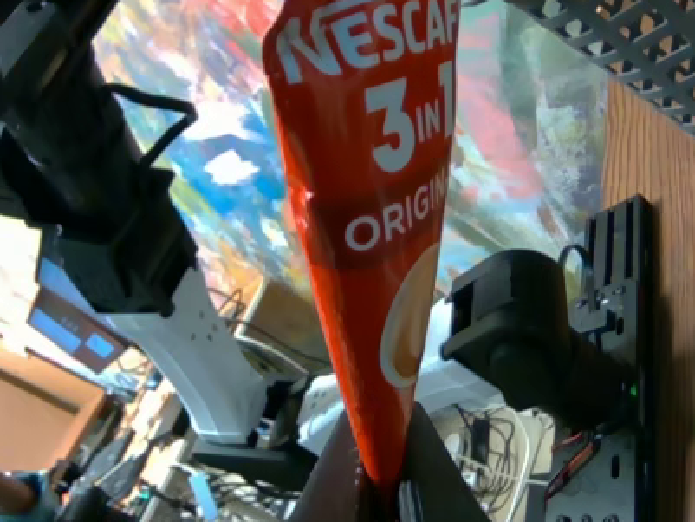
The sachet at pixel (371, 163) or the surface at (38, 56), farther from camera?
=> the surface at (38, 56)
How far from the camera would you say the surface at (97, 106) is? Use cm.
=> about 30.9 cm
In terms of distance to the camera, which is greater: the surface at (160, 491) or the surface at (383, 14)?
=> the surface at (160, 491)
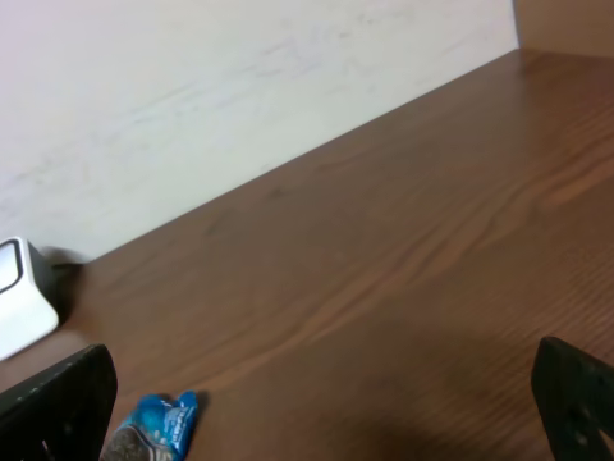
The scanner at pixel (3, 301) or the surface at (333, 429), farther from camera?
=> the scanner at pixel (3, 301)
How far from the camera would you say the surface at (312, 355) is? Use cm.
=> about 30.8 cm
In terms of distance to the camera, which is greater: the surface at (202, 433) or the surface at (275, 59)?
=> the surface at (275, 59)
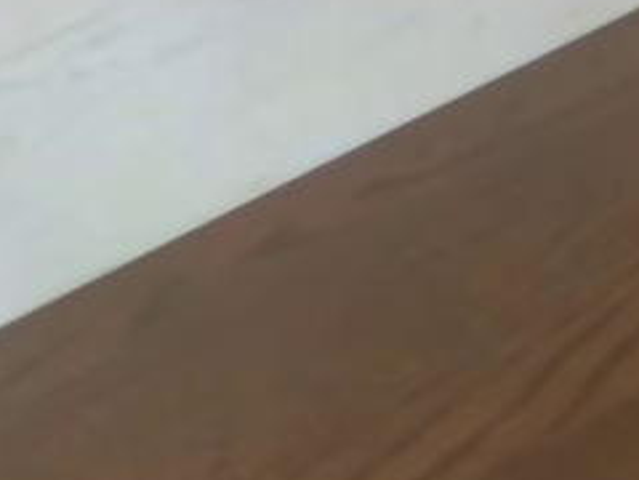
How far from the camera would you say the surface at (89, 142) is? Use cm.
=> about 57.8 cm
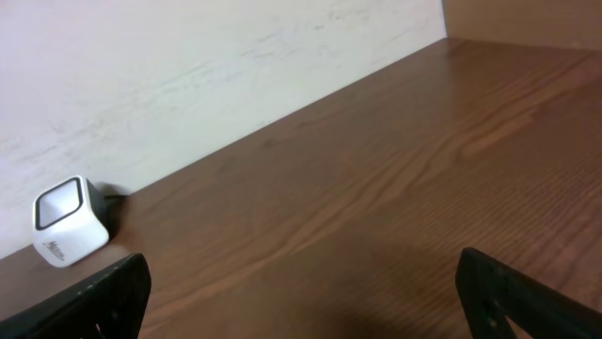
How far from the camera would you say the wall at pixel (189, 75) is? Use cm.
=> about 53.4 cm
